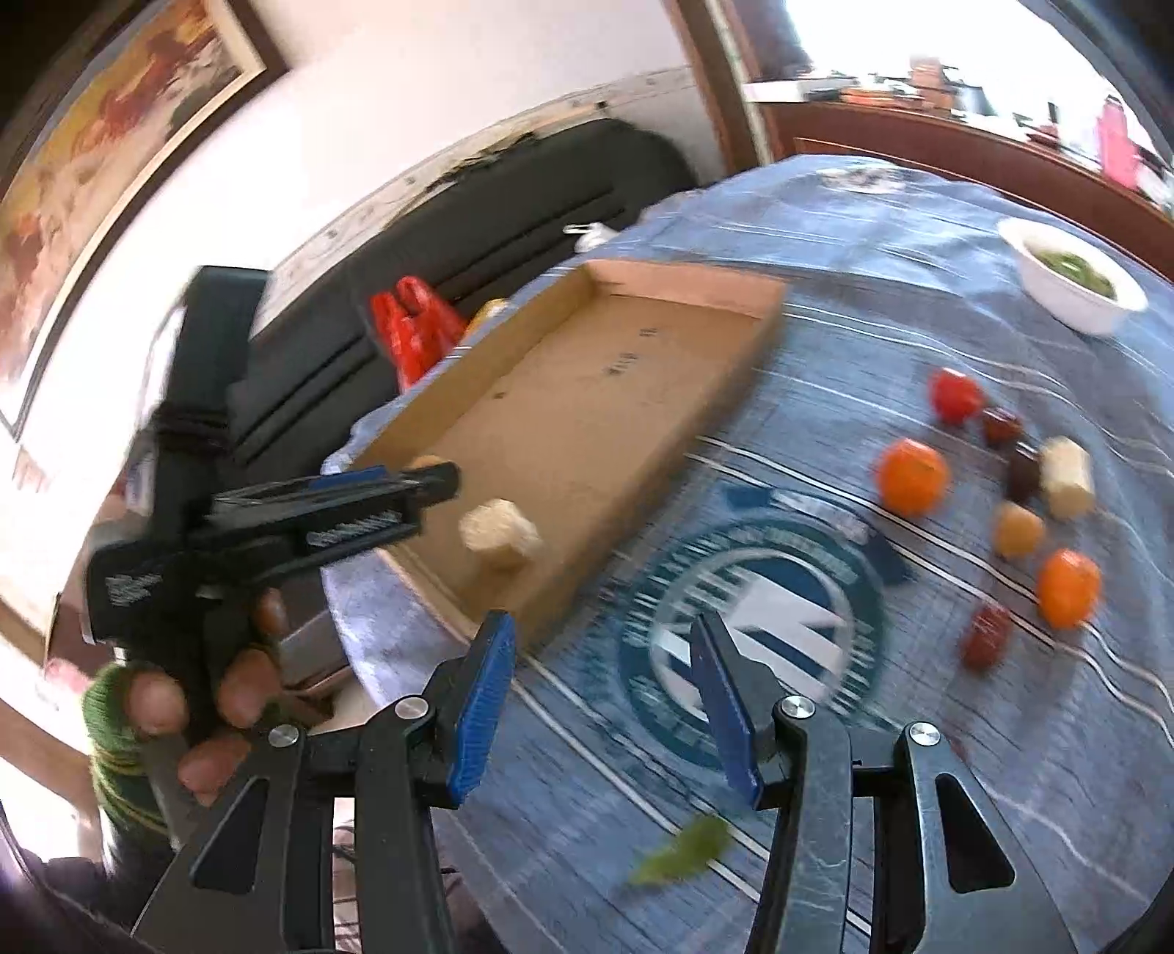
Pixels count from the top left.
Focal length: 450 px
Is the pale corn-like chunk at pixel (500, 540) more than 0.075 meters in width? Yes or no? no
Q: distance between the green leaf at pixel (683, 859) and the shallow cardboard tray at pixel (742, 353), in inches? 9.8 inches
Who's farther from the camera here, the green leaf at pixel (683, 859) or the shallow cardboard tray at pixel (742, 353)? the shallow cardboard tray
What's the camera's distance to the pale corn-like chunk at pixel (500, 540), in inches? 8.7 inches
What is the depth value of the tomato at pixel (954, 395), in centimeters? 18.3 centimeters
